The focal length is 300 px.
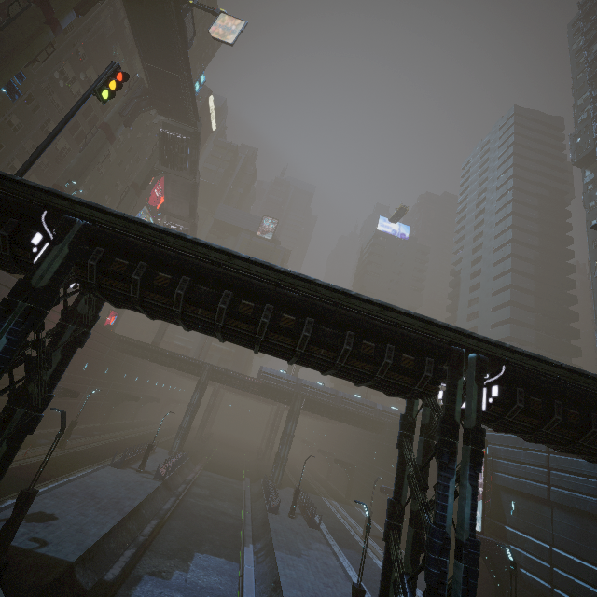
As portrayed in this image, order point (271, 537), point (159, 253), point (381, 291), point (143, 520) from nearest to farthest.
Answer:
point (159, 253) < point (143, 520) < point (271, 537) < point (381, 291)

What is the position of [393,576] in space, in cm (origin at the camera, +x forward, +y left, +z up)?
(992, -315, -926)

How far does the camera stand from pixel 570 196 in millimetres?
63219

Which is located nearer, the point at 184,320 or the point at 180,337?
the point at 184,320

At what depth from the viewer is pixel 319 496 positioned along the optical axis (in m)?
41.6

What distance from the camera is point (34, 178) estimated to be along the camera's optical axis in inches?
1328

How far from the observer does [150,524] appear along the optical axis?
19516 millimetres

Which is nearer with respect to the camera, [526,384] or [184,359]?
[526,384]

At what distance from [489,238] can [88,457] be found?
68720 mm

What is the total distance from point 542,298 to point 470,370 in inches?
2052

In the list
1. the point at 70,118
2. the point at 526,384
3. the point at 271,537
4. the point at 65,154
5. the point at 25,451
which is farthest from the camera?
the point at 65,154

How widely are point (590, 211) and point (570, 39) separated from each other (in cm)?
4003

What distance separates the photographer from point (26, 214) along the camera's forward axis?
8.90m

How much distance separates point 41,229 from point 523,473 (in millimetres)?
29697

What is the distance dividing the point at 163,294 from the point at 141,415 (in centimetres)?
6364

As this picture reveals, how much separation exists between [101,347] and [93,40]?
38.1 metres

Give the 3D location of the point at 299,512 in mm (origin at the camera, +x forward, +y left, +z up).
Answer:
(31234, -146, -22401)

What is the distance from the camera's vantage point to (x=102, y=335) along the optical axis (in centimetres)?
3709

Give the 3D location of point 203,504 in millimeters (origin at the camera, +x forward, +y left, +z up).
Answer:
(28344, 8990, -19531)

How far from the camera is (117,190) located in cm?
4572

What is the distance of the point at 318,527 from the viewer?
1086 inches

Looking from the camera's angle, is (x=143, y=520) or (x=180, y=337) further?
(x=180, y=337)

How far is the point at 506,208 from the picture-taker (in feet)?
181
